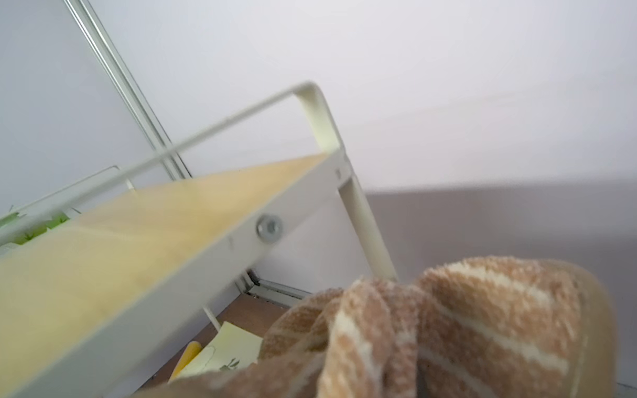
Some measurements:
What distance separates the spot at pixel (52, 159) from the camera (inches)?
26.8 inches

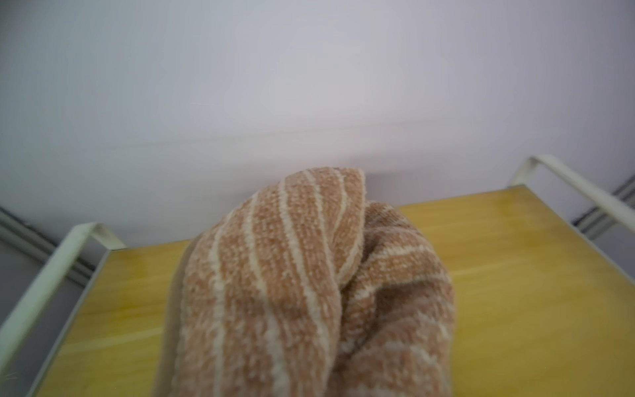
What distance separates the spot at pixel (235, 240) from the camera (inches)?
2.6 inches

